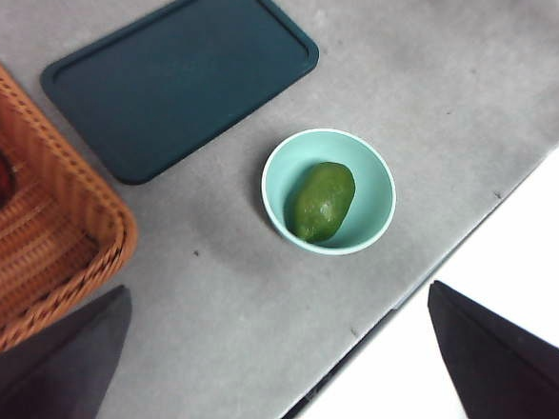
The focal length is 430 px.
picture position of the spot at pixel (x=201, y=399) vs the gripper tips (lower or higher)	lower
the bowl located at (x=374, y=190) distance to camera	0.403 m
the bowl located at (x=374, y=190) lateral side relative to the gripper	right
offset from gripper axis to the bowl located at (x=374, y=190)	right 0.086 m; down 0.070 m
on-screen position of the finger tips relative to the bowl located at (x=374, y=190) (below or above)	below
